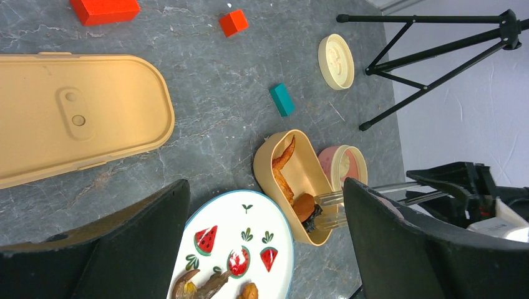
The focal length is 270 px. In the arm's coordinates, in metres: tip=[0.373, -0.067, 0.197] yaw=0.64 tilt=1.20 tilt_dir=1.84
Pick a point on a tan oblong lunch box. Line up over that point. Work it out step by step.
Tan oblong lunch box: pixel (312, 180)
Spot straight below the gripper: (144, 191)
Gap right in the picture ≈ 0.281 m
Gap up in the picture ≈ 0.020 m
Picture right, in the arm's axes = (cos(yaw), sin(yaw)) = (cos(0.64), sin(0.64)) = (0.802, 0.597)
Picture up, in the arm's axes = (-sin(yaw), cos(yaw)) = (-0.597, 0.802)
Move = gap right × picture right + gap up × picture up = 0.281 × (0.802, 0.597) + 0.020 × (-0.597, 0.802) = (0.213, 0.184) m
New position = tip + move = (0.373, -0.067) + (0.213, 0.184) = (0.586, 0.117) m
Distance to move = √(0.213² + 0.184²) = 0.281 m
Lined up before the move (within 0.02 m)? 0.281 ≥ 0.02, so no
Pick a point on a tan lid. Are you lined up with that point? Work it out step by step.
Tan lid: pixel (75, 115)
Spot straight below the gripper: (144, 191)
Gap right in the picture ≈ -0.070 m
Gap up in the picture ≈ 0.066 m
Picture right, in the arm's axes = (cos(yaw), sin(yaw)) = (cos(0.64), sin(0.64)) = (0.802, 0.597)
Picture up, in the arm's axes = (-sin(yaw), cos(yaw)) = (-0.597, 0.802)
Move = gap right × picture right + gap up × picture up = -0.070 × (0.802, 0.597) + 0.066 × (-0.597, 0.802) = (-0.096, 0.011) m
New position = tip + move = (0.373, -0.067) + (-0.096, 0.011) = (0.277, -0.056) m
Distance to move = √((-0.096)² + 0.011²) = 0.097 m
Lined up (within 0.02 m)? 0.097 ≥ 0.02, so no
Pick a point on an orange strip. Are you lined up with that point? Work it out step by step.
Orange strip: pixel (284, 185)
Spot straight below the gripper: (144, 191)
Gap right in the picture ≈ 0.194 m
Gap up in the picture ≈ 0.010 m
Picture right, in the arm's axes = (cos(yaw), sin(yaw)) = (cos(0.64), sin(0.64)) = (0.802, 0.597)
Picture up, in the arm's axes = (-sin(yaw), cos(yaw)) = (-0.597, 0.802)
Move = gap right × picture right + gap up × picture up = 0.194 × (0.802, 0.597) + 0.010 × (-0.597, 0.802) = (0.150, 0.124) m
New position = tip + move = (0.373, -0.067) + (0.150, 0.124) = (0.523, 0.057) m
Distance to move = √(0.150² + 0.124²) = 0.195 m
Lined up (within 0.02 m)? 0.195 ≥ 0.02, so no
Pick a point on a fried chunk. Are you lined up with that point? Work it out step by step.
Fried chunk: pixel (304, 204)
Spot straight below the gripper: (144, 191)
Gap right in the picture ≈ 0.249 m
Gap up in the picture ≈ -0.019 m
Picture right, in the arm's axes = (cos(yaw), sin(yaw)) = (cos(0.64), sin(0.64)) = (0.802, 0.597)
Picture up, in the arm's axes = (-sin(yaw), cos(yaw)) = (-0.597, 0.802)
Move = gap right × picture right + gap up × picture up = 0.249 × (0.802, 0.597) + (-0.019) × (-0.597, 0.802) = (0.211, 0.133) m
New position = tip + move = (0.373, -0.067) + (0.211, 0.133) = (0.584, 0.066) m
Distance to move = √(0.211² + 0.133²) = 0.249 m
Lined up (within 0.02 m)? 0.249 ≥ 0.02, so no
